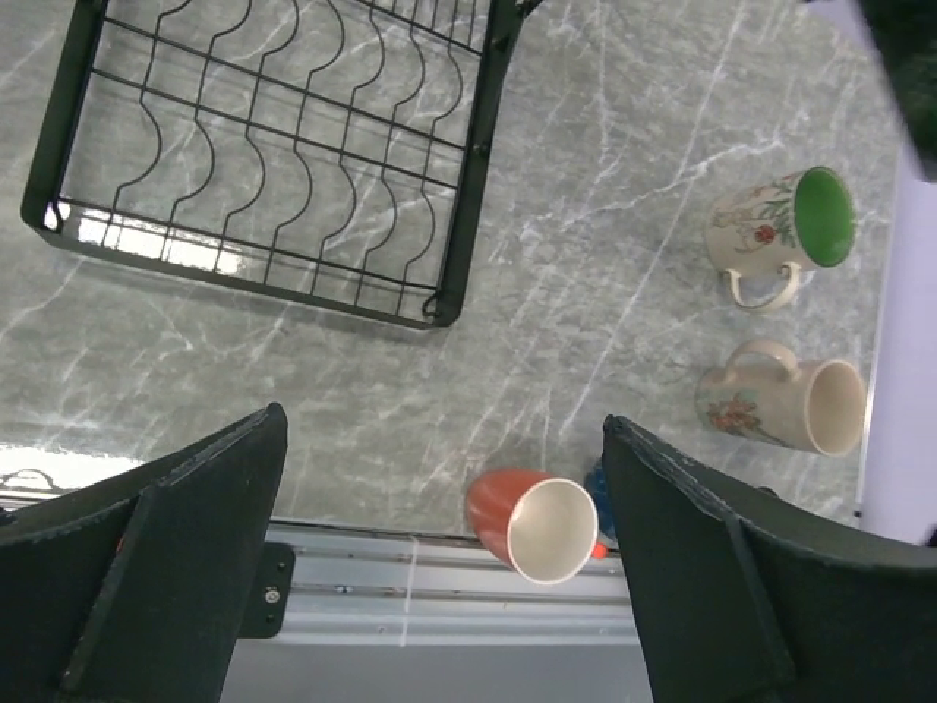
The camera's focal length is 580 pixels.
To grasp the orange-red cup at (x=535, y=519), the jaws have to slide right.
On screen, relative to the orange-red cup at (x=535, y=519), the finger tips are higher.
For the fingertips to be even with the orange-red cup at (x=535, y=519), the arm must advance 128 millimetres.
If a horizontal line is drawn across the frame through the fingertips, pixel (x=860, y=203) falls above it.
